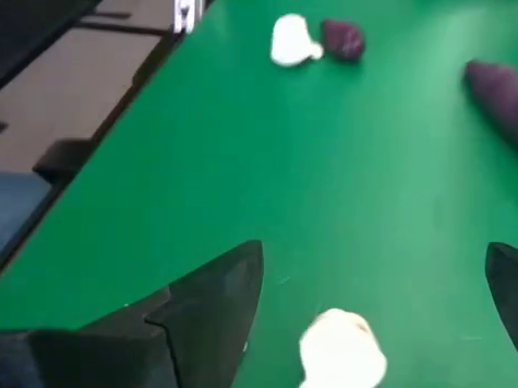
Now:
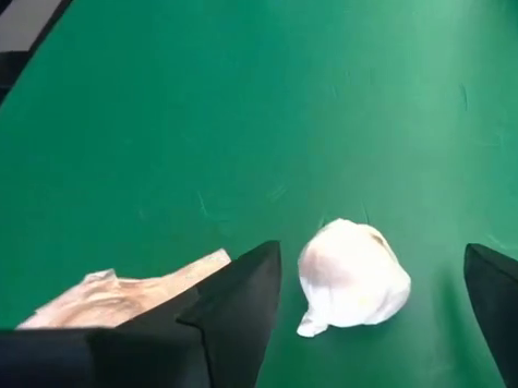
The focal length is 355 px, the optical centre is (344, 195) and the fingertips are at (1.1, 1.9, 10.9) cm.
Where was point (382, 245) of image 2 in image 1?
[367, 333]
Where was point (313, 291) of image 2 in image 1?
[309, 364]
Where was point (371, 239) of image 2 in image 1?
[358, 328]
